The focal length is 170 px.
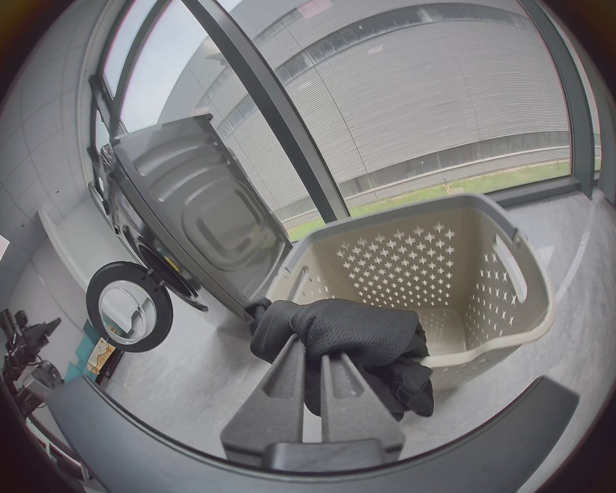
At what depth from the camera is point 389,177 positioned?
68.1 cm

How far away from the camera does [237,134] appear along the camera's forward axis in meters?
0.713

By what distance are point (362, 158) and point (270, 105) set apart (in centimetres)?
43.2

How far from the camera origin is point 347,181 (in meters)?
0.769

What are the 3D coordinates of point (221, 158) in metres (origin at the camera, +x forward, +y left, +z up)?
(0.490, 0.299, 0.300)

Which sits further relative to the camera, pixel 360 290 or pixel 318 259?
pixel 360 290

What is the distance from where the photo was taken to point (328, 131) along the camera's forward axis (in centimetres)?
62.3

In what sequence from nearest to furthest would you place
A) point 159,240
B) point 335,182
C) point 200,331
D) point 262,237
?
point 159,240 → point 262,237 → point 335,182 → point 200,331

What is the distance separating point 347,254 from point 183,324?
1.494 metres

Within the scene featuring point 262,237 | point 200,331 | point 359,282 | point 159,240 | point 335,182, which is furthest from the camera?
point 200,331

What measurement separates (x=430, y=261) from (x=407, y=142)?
0.527 meters

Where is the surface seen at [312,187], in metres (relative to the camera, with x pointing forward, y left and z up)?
(0.674, -0.018, 0.243)

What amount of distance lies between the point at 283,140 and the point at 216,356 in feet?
3.457

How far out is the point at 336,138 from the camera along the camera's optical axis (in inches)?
24.96

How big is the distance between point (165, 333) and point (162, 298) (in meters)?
0.186

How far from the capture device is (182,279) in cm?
46.3

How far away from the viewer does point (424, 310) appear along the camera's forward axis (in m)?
0.412

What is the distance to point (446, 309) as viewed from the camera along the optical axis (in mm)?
372

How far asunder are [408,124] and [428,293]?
2.025ft

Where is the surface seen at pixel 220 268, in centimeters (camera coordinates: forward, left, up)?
(43.7, 24.9, -6.2)

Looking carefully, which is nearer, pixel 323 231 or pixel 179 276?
pixel 323 231

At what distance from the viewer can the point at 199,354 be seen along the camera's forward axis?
0.753 m

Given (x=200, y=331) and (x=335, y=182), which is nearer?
(x=335, y=182)
